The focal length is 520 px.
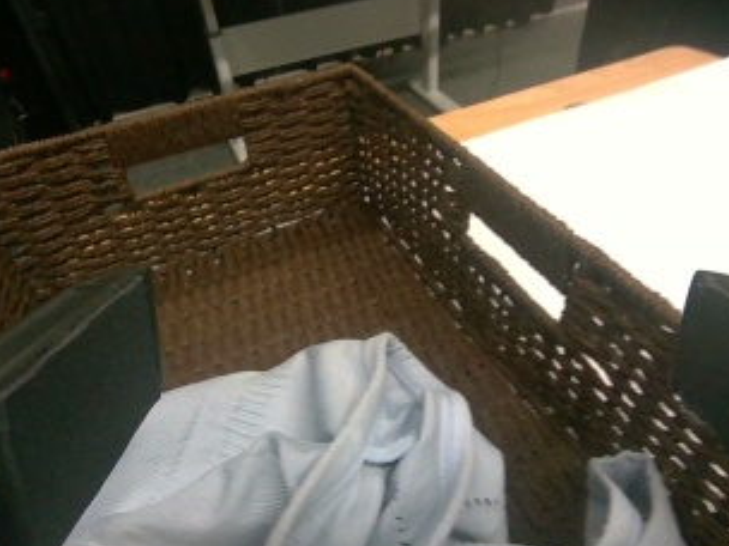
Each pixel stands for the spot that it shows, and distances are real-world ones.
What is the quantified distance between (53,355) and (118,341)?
0.047ft

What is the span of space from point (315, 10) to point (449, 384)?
1642mm

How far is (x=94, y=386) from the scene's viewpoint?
0.071m

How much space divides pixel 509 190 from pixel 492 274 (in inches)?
2.17

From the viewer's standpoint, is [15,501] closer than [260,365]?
Yes

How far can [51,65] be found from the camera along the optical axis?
1.304m

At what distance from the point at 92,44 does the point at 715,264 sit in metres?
1.974

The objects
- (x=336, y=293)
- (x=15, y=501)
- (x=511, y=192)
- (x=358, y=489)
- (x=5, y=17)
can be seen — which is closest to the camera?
(x=15, y=501)

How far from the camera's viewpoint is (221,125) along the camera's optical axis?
1.119 ft

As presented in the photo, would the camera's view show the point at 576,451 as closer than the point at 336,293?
Yes

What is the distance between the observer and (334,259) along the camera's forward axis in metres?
0.381

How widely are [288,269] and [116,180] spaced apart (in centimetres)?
12.7

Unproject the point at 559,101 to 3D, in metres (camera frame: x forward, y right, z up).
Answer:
(0.601, 0.227, 0.200)

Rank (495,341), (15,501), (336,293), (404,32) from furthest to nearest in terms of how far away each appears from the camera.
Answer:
(404,32) > (336,293) > (495,341) > (15,501)

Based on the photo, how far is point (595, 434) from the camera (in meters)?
0.240

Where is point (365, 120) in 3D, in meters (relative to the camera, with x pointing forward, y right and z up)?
(0.360, 0.001, 0.106)

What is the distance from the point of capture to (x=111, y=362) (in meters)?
0.075

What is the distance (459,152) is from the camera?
0.265 meters

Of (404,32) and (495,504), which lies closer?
(495,504)

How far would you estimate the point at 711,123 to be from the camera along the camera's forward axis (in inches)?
19.75

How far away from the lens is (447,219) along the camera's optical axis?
298 mm

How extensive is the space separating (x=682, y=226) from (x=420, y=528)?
0.331 metres

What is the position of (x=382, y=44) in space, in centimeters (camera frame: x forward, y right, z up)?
(224.2, 7.9, 99.6)
